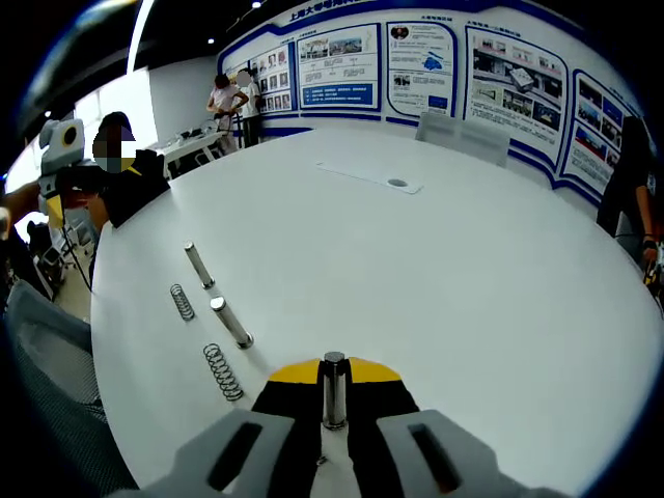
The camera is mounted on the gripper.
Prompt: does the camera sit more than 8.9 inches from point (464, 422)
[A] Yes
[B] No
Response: B

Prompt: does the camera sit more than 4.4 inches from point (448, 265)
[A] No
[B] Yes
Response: B

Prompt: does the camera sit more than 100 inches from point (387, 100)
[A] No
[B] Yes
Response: A

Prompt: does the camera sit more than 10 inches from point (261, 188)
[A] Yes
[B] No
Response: A

